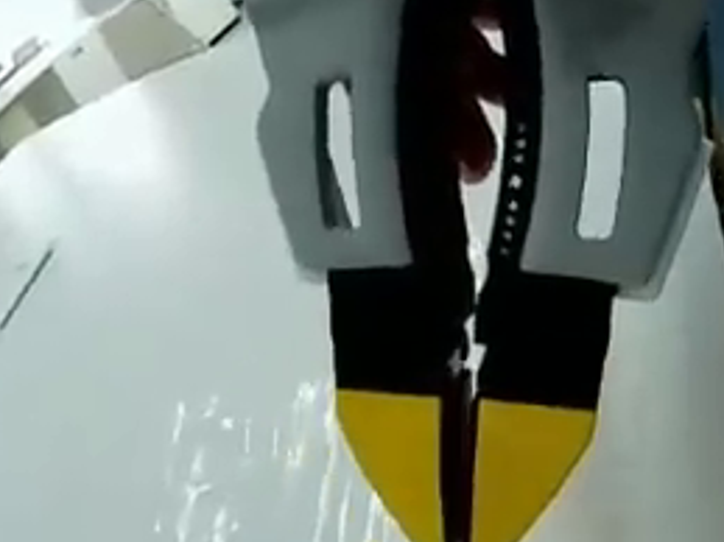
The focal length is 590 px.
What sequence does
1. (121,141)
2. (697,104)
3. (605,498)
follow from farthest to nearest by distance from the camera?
1. (121,141)
2. (605,498)
3. (697,104)

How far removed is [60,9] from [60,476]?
510.2 centimetres

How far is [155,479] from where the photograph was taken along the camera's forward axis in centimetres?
29.0

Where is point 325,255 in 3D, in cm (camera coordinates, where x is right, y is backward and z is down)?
(-0.8, -12.7, -0.3)

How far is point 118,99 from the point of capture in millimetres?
1000

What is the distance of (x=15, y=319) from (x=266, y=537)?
425 mm

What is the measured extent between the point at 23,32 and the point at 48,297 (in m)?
5.150

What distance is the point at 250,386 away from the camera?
30.9cm

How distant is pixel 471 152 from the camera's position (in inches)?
5.76

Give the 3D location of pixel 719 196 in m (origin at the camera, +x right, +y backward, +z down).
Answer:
(0.193, -0.284, -0.049)

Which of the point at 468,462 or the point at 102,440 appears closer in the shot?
the point at 468,462

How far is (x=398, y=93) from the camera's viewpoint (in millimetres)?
111

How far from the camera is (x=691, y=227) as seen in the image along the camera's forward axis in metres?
0.269

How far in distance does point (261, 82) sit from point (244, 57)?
16.4 cm

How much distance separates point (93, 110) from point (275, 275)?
0.890m

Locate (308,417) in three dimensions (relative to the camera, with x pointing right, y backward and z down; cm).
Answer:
(-2.6, -27.7, 6.9)

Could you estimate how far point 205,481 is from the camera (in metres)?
0.275

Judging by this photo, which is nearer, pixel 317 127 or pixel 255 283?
pixel 317 127

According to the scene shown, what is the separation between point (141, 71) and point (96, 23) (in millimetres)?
445

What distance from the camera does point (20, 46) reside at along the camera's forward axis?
4307 mm

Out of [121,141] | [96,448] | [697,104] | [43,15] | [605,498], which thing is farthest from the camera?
[43,15]

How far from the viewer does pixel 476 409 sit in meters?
0.121

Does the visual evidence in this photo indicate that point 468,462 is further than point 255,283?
No
